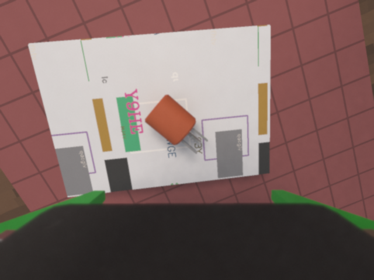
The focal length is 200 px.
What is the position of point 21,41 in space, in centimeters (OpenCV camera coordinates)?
(-14.3, -8.6, 17.1)

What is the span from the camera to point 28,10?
166 millimetres

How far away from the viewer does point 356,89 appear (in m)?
0.20

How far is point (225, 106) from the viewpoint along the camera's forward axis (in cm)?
17.2

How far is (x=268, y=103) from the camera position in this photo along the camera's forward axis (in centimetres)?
17.4

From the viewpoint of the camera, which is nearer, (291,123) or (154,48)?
(154,48)

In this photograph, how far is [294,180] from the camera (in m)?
0.22

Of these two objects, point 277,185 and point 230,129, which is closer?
point 230,129

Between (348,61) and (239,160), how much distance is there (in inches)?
5.88

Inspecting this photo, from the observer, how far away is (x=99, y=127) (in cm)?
16.8

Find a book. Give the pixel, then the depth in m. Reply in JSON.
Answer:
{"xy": [130, 82], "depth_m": 0.161}

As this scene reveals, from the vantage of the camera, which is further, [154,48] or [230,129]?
[230,129]

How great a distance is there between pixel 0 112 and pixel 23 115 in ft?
0.06

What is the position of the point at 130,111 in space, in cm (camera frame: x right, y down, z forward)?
(-4.8, -2.4, 16.6)

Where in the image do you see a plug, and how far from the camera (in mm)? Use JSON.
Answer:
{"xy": [173, 123], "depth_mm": 138}

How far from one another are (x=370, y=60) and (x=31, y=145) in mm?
348

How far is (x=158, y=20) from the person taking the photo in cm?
17.5

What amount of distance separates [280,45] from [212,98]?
89mm

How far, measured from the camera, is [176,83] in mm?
164
